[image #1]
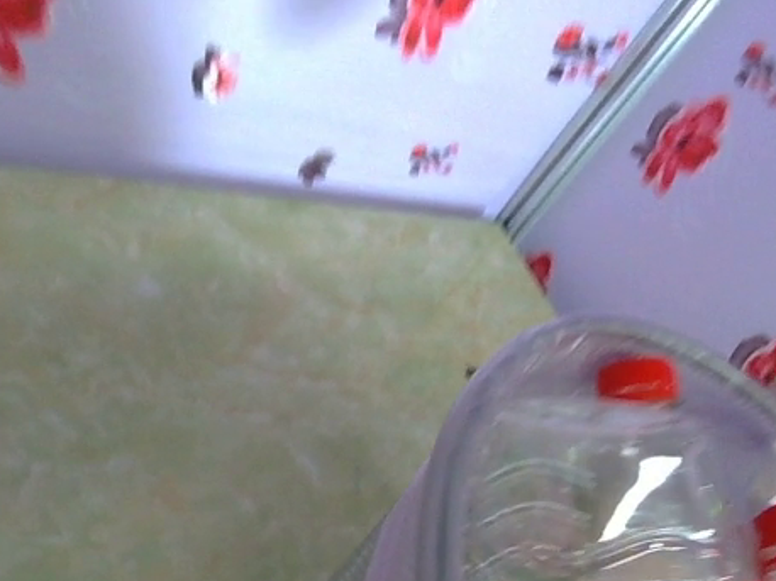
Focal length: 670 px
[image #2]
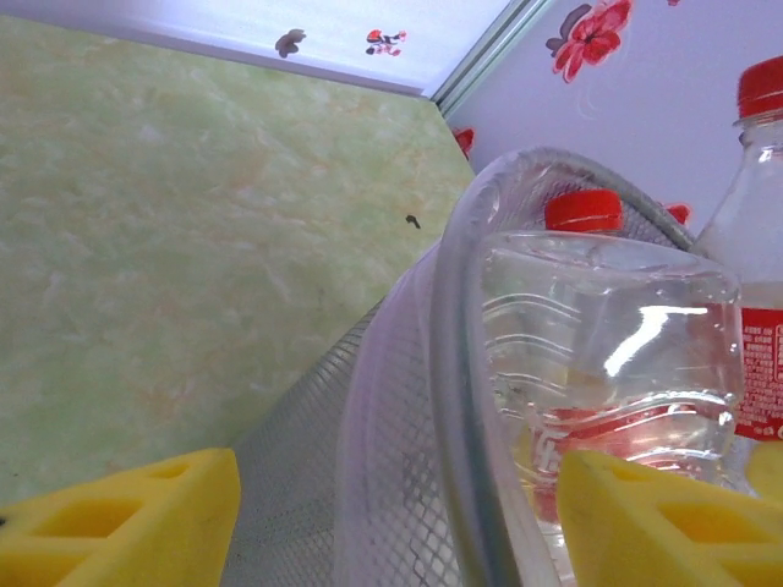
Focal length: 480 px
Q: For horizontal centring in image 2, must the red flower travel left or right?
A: left
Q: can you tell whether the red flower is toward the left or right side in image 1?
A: right
